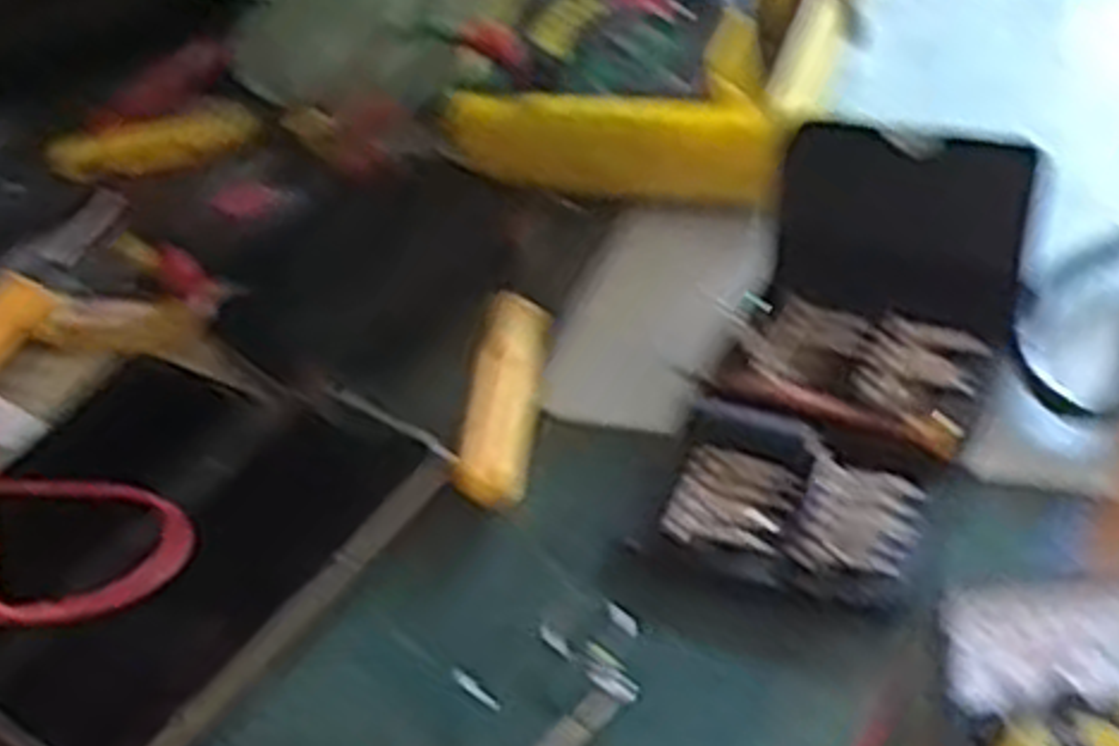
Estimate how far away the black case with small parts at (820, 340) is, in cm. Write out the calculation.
Edge pixels: (940, 134), (773, 590)
True span ≈ 17.0 cm
Apparent span = √((940 - 773)² + (590 - 134)²) = 486 px
Focal length ≈ 1530 px
Depth = focal length × true span / apparent span = 1530 × 17.0 / 486 = 53.5 cm
